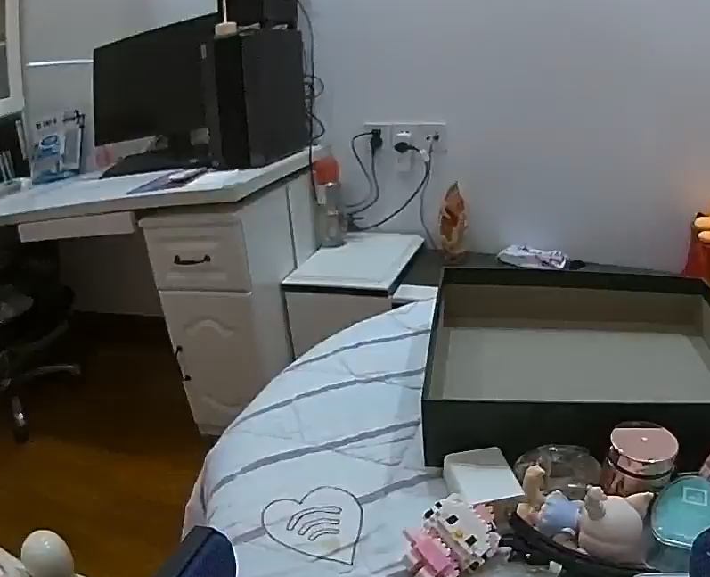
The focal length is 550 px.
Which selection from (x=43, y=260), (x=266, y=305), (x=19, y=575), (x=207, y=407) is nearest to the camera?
(x=19, y=575)

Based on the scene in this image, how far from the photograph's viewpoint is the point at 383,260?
4.977 feet

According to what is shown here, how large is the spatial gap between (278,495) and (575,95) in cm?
138.8

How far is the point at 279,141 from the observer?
4.872 ft

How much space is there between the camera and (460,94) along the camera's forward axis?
4.863ft

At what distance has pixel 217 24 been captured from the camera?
1303mm

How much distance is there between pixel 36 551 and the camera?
1.630 feet

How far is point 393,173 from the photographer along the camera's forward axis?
1629 millimetres

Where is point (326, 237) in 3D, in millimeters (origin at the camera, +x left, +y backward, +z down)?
(87, -1644, -152)

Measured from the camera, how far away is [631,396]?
406 mm

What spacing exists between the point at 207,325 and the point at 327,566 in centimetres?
117.2

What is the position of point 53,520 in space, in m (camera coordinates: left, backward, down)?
(0.866, -1.259, 0.584)

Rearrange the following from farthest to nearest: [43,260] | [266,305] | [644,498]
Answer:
[43,260] > [266,305] > [644,498]

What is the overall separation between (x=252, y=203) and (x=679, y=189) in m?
1.156

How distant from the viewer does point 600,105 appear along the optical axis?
135.6 centimetres

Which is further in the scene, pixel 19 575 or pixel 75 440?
pixel 75 440

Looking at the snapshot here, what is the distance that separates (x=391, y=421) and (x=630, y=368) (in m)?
0.223

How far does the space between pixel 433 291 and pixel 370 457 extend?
41.06 inches

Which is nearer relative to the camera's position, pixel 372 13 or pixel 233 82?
pixel 233 82

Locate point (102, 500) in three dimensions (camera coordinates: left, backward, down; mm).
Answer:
(724, -1329, 545)

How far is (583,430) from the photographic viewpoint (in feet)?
1.070

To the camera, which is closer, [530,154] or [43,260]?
[530,154]

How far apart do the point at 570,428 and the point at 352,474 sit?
15.0 cm
